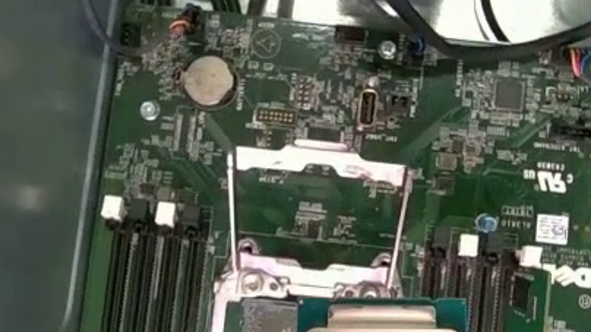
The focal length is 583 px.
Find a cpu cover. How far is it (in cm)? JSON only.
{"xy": [288, 159], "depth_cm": 23.6}
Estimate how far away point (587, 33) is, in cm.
23.0
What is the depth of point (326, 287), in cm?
22.6
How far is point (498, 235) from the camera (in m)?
0.22
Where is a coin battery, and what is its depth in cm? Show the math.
Pixel: (206, 81)
Edges: (189, 63), (229, 102)
Apparent size = √((229 - 189)² + (102 - 63)²) = 56 px
Real size ≈ 2.2 cm
Distance = focal length · real size / apparent size = 583 · 2.2 / 56 = 22.9 cm
